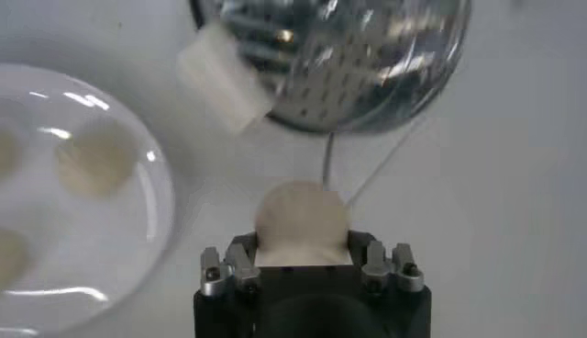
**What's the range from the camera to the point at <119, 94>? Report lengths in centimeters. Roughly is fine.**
about 39 cm

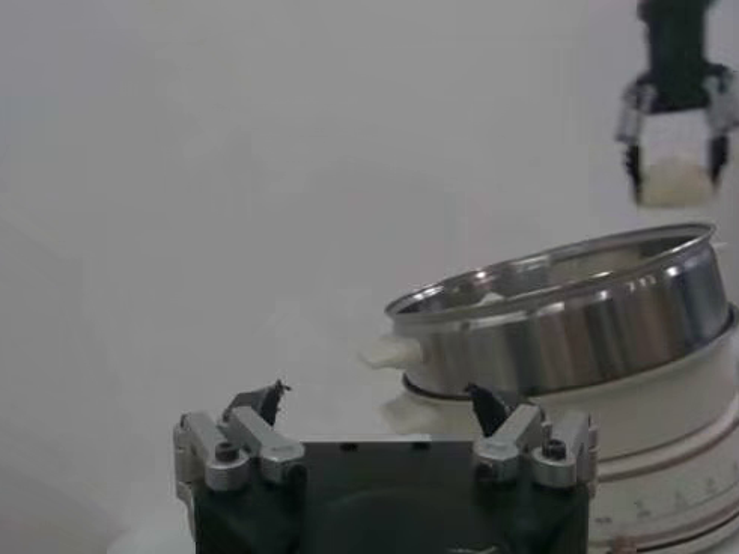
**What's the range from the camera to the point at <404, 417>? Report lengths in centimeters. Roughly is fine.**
about 42 cm

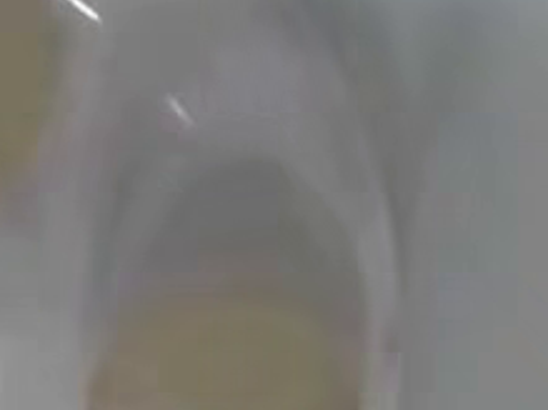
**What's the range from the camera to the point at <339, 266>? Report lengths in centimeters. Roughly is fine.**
about 27 cm

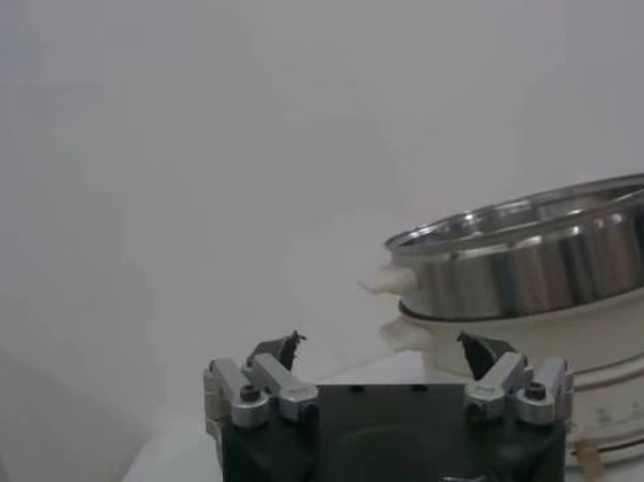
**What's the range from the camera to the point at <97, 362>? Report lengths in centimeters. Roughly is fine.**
about 68 cm

